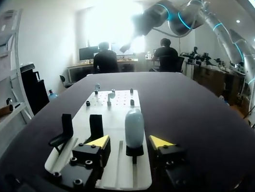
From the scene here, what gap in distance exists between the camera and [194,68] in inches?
67.69

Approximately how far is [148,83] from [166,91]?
0.110m

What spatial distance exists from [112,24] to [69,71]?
1627 millimetres

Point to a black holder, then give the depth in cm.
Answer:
(134, 151), 10.8 cm

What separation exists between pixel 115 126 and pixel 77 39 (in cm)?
306.1

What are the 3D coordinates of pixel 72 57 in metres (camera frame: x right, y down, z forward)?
(-1.421, -1.013, 2.241)

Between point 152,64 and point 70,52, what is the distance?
206.5 cm

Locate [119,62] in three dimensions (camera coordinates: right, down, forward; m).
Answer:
(-0.152, -0.655, 1.922)

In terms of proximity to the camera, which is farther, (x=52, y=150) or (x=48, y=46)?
(x=48, y=46)

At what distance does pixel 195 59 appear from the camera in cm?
157.8

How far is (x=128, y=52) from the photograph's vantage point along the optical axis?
2106 millimetres

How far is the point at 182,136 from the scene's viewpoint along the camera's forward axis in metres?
0.156

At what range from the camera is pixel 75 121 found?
0.198m

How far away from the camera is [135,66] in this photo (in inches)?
91.20

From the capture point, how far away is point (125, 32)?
2265 mm

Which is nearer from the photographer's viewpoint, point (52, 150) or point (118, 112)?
point (52, 150)

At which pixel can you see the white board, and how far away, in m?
(115, 111), 0.233 m

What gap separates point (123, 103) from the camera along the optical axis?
0.266m

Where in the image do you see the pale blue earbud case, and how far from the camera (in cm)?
(134, 125), 11.6 cm
